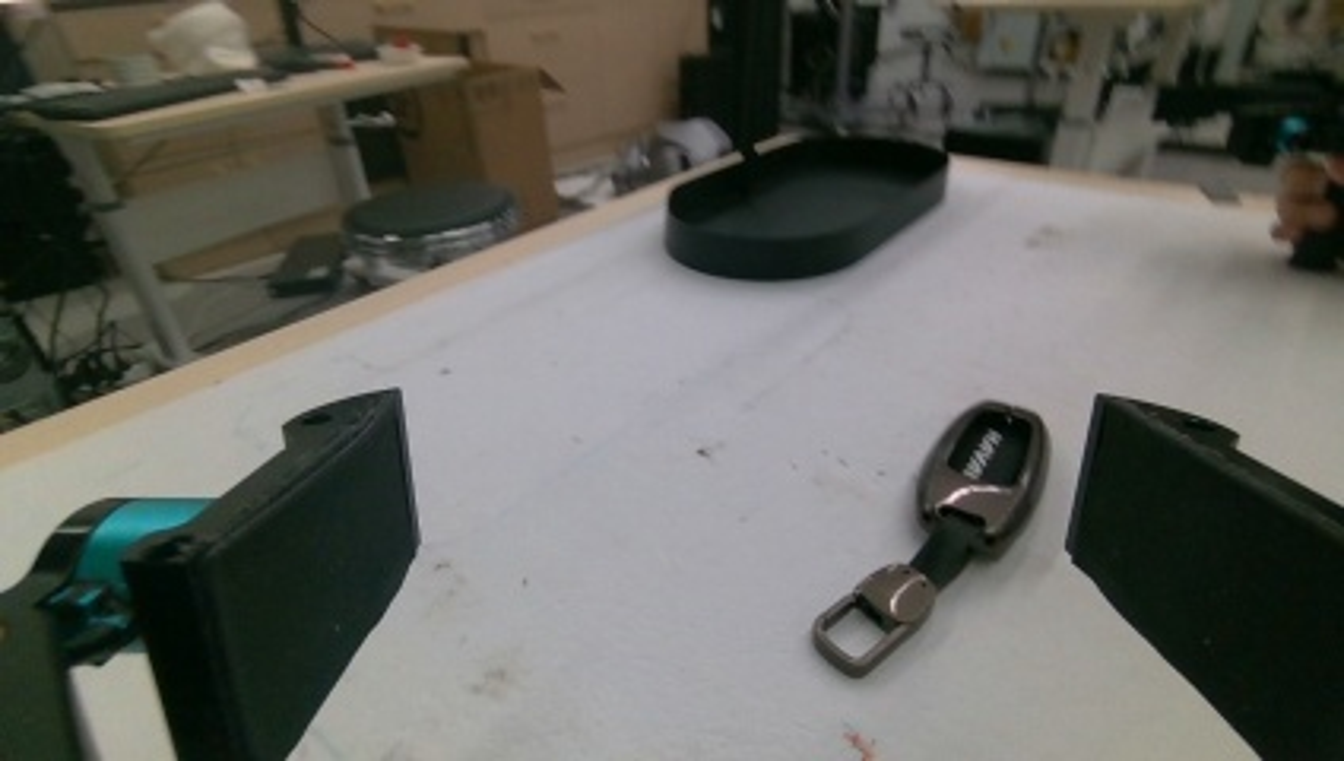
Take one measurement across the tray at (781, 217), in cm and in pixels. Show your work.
Physical span ≈ 20.1 cm
Edges: (670, 207), (930, 207)
Span in pixels = 930 - 670 = 260 px
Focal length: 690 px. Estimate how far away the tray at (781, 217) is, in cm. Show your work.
Depth = focal length · physical span / span in pixels = 690 · 20.1 / 260 = 53.3 cm
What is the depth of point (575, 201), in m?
2.705
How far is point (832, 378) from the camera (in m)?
0.348
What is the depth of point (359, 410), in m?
0.083
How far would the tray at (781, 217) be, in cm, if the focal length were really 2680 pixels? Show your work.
Depth = focal length · physical span / span in pixels = 2680 · 20.1 / 260 = 207.2 cm
